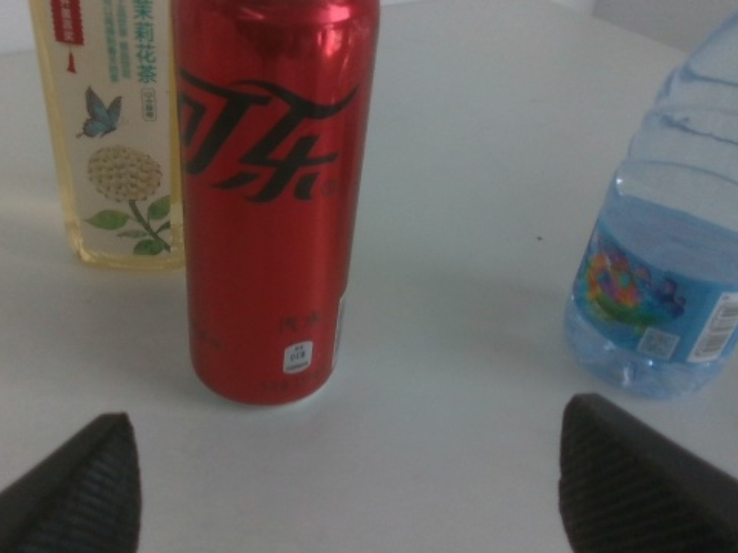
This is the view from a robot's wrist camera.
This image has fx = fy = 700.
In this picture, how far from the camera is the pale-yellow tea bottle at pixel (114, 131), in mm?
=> About 260 millimeters.
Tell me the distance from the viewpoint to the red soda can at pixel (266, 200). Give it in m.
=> 0.194 meters from the camera.
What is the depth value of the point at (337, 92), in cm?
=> Looks like 18.2 centimeters.
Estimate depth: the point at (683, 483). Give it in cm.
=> Depth: 8.8 centimeters.
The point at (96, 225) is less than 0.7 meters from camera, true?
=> yes
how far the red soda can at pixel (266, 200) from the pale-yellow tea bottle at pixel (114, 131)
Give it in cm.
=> It's about 10.0 centimeters.
